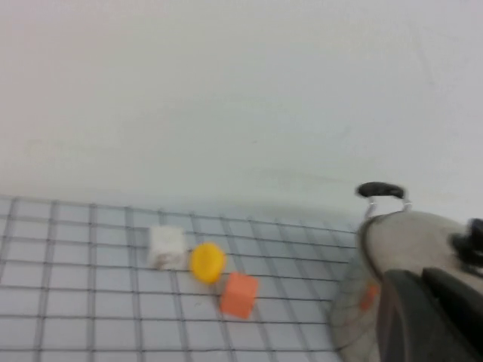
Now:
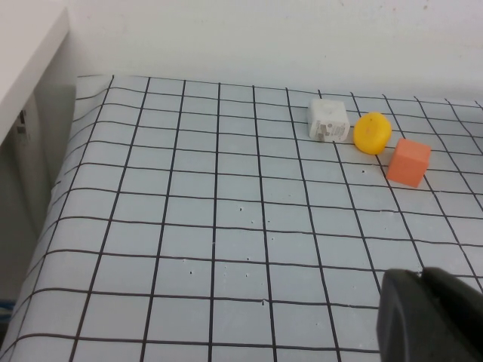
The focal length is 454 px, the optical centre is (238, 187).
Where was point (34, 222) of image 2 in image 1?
out of view
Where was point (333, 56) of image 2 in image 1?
[176, 179]
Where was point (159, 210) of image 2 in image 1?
out of view
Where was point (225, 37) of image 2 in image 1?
[65, 156]
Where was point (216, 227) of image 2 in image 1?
out of view
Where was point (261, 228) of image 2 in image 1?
out of view
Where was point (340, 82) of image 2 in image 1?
[183, 201]
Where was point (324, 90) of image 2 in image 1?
[167, 210]
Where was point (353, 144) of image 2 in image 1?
[191, 271]
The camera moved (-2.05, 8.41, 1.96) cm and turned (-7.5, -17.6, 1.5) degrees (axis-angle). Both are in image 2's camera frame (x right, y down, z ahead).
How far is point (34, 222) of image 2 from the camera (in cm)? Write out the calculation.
Same point in image 1: out of view, so can't triangulate
Depth: about 72.2 cm
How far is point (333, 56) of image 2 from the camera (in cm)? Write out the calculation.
Same point in image 1: (176, 179)
Lens distortion: small
Corrected for the turn = (176, 179) rotated by (7.5, 17.6, -1.5) degrees = (316, 118)
Disparity in y = 118 - 56 = 62 px
Pixels from centre = 118 - 187 = -69 px
Depth = (focal length * move down - pixels from centre * move ahead) / disparity = (454 * 8.41 - (-69) * 1.96) / 62 = (3818.14 - (-135.24)) / 62 = 3953.38 / 62 = 63.8 cm
